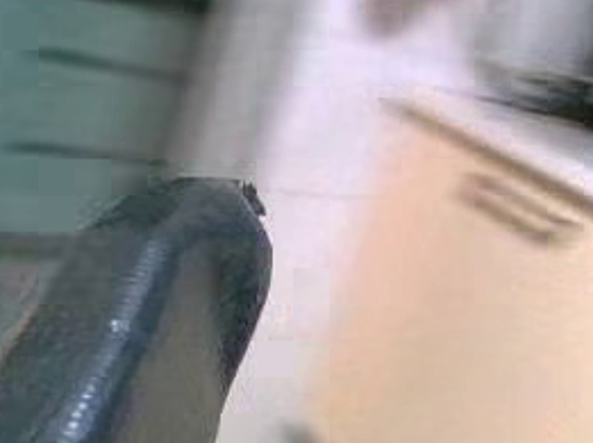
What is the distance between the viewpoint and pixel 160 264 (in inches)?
3.02

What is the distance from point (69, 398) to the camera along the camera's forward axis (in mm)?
64

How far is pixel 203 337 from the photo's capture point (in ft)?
0.269

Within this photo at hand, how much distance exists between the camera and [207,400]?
86 mm

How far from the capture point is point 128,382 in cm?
6.6

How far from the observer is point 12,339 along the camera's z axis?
0.070m

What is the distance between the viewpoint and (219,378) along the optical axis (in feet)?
0.295

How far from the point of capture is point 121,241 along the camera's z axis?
80 mm
